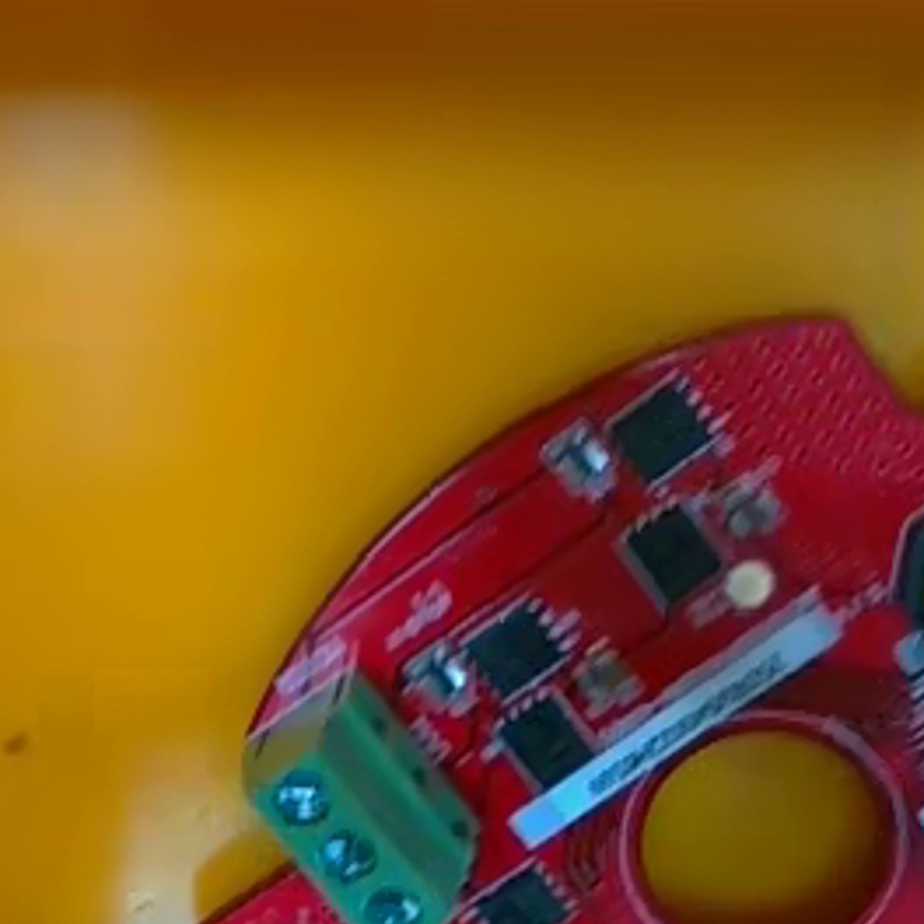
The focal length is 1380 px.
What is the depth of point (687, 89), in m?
0.09
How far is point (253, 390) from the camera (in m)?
0.10
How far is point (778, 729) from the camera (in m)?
0.10
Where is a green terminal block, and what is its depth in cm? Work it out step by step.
Location: (393, 848)
Opposite edges: (290, 716), (447, 918)
Apparent size = sqrt((447 - 290)**2 + (918 - 716)**2) = 256 px
True size ~ 1.8 cm
Distance = focal length * true size / apparent size = 1380 * 1.8 / 256 = 9.7 cm
